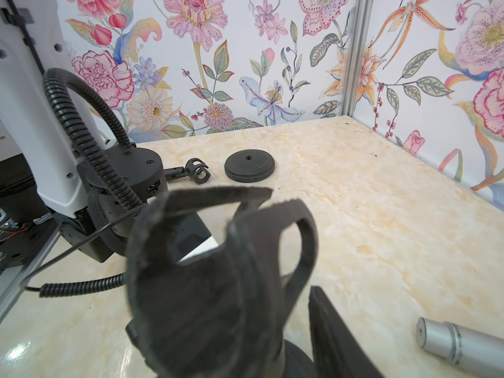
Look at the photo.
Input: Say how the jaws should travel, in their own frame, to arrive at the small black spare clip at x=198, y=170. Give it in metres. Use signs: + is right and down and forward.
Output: (-0.156, 0.096, 0.351)
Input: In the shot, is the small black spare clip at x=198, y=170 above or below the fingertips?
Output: above
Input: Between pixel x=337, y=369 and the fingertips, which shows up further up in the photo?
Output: the fingertips
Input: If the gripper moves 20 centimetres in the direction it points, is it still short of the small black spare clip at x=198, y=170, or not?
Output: yes
